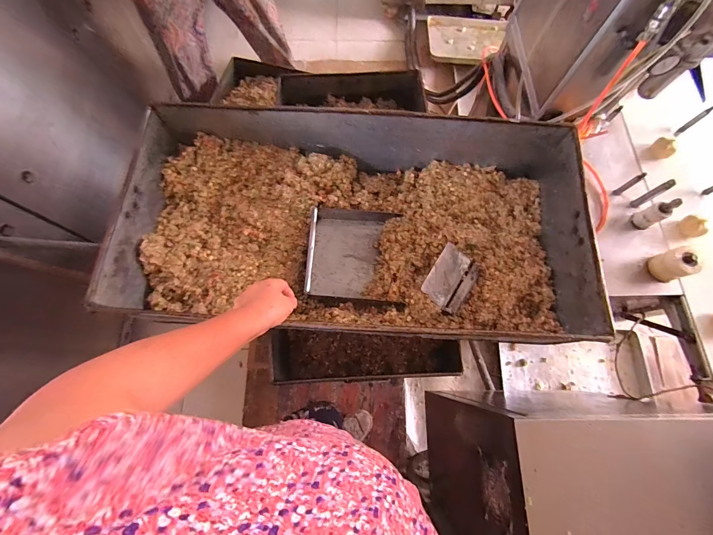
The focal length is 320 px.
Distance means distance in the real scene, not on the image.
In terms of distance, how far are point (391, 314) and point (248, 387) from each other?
3.498 feet

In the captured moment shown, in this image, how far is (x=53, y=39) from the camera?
1.09 meters

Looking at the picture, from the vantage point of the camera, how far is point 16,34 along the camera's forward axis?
3.199 feet

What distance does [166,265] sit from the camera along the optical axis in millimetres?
692

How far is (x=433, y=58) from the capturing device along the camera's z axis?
6.604 ft

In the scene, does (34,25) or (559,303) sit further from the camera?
(34,25)

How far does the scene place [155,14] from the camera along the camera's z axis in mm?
1218

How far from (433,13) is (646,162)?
1.90m

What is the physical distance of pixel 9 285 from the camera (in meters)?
0.83

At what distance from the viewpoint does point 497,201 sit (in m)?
0.77

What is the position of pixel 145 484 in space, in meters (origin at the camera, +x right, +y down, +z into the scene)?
(-0.114, 0.117, 0.173)

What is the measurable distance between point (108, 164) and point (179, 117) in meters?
1.00

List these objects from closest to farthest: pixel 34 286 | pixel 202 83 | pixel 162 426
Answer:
pixel 162 426 → pixel 34 286 → pixel 202 83

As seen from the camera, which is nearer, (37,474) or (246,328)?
(37,474)

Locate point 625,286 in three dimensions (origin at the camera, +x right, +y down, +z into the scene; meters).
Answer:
(0.707, 0.049, 0.845)

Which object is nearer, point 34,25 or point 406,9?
point 34,25

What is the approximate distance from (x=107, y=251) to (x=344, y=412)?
102.4 centimetres

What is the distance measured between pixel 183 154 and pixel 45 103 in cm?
70.9

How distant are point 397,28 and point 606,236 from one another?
2031 mm

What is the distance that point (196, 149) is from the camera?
76.4cm

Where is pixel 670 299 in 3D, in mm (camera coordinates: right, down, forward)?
(841, 85, 862)

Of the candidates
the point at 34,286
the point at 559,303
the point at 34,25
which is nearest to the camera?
the point at 559,303

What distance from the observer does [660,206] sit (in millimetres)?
788
